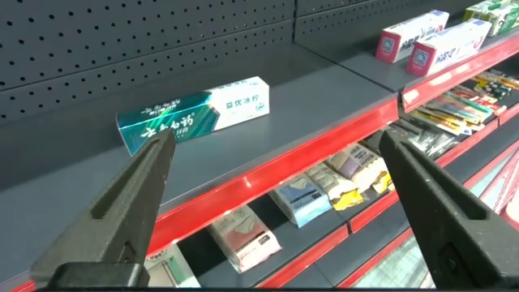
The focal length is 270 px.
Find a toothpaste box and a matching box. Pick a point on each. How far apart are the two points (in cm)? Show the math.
Toothpaste box: pixel (401, 36), depth ≈ 52.2 cm
Matching box: pixel (451, 45), depth ≈ 49.1 cm
Gap across the image ≈ 8.2 cm
Depth gap = 52.2 - 49.1 = 3.1 cm
Total distance = sqrt(gap across the image^2 + depth gap^2) = sqrt(8.2^2 + 3.1^2) = 8.8 cm
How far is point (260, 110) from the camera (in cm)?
42.7
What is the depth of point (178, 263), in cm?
61.1
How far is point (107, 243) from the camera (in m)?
0.073
